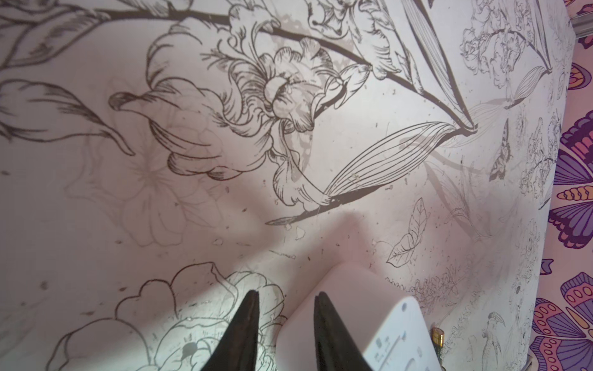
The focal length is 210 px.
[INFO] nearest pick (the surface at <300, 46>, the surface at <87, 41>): surface at <87, 41>
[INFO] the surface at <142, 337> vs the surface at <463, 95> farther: surface at <463, 95>
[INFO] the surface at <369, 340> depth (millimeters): 98
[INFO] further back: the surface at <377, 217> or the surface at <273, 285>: surface at <377, 217>
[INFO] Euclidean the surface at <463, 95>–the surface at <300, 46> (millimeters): 204
